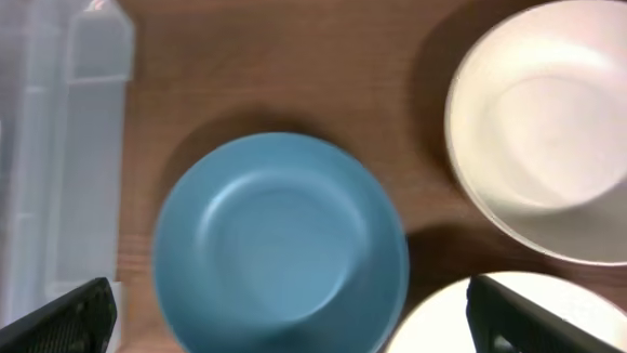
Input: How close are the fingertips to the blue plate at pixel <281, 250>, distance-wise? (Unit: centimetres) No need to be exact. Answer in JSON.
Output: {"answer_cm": 23}
